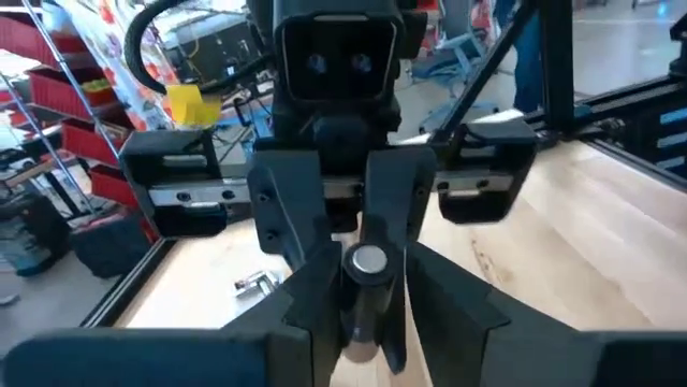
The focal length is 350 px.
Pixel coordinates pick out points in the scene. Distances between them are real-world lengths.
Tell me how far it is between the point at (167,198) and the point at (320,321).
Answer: 0.13 m
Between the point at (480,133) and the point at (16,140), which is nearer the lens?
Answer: The point at (480,133)
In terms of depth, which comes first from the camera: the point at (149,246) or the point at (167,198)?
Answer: The point at (167,198)
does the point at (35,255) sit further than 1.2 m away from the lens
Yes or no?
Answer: Yes
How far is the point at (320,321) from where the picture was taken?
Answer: 0.06 m
